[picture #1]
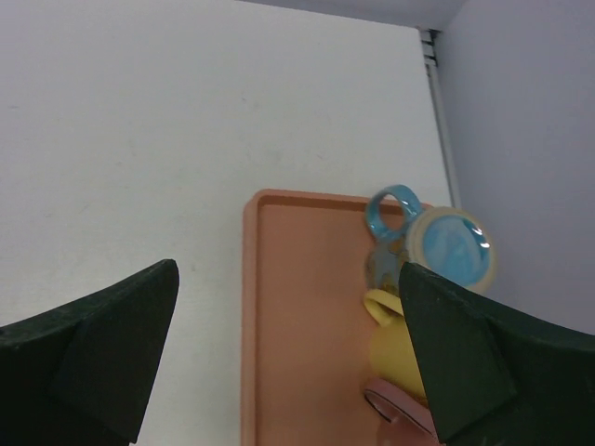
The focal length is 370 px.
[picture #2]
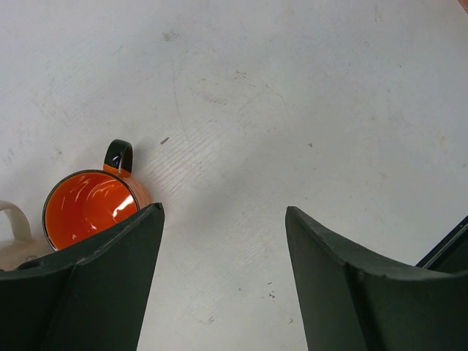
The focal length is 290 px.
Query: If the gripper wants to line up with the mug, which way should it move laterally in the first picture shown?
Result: right
